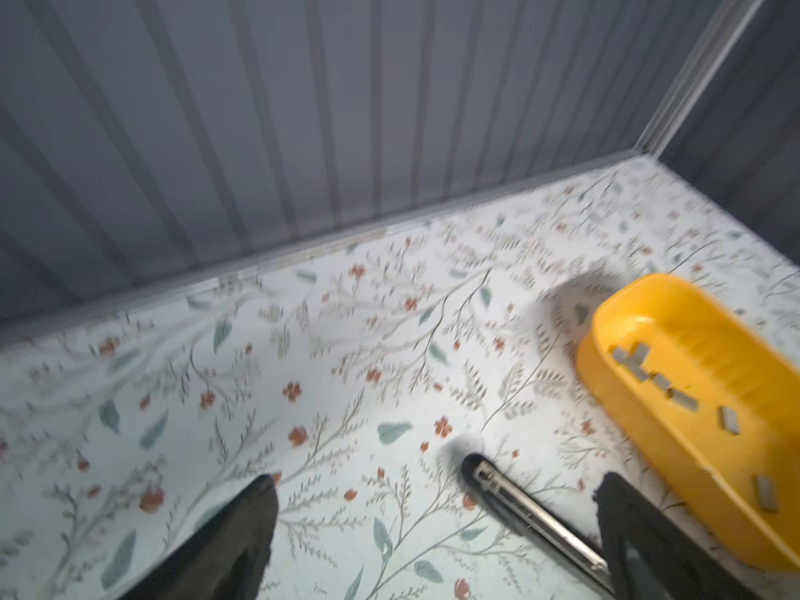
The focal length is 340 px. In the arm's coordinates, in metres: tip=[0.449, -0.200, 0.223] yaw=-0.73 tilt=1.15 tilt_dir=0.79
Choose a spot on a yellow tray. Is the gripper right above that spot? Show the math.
Yellow tray: at (599, 364)
Going straight down, the gripper lands at: (405, 556)
Error right in the image ≈ 0.172 m
Error up in the image ≈ 0.131 m
Image right, in the arm's axes = (cos(yaw), sin(yaw)) = (cos(-0.73), sin(-0.73)) = (0.745, -0.667)
Image up, in the arm's axes = (-sin(yaw), cos(yaw)) = (0.667, 0.745)
Move = error right × image right + error up × image up = 0.172 × (0.745, -0.667) + 0.131 × (0.667, 0.745) = (0.216, -0.017) m
Goal = tip + move = (0.449, -0.200) + (0.216, -0.017) = (0.665, -0.217) m
Length of the move = √(0.216² + (-0.017)²) = 0.217 m
Lined up (within 0.02 m)? 0.217 ≥ 0.02, so no
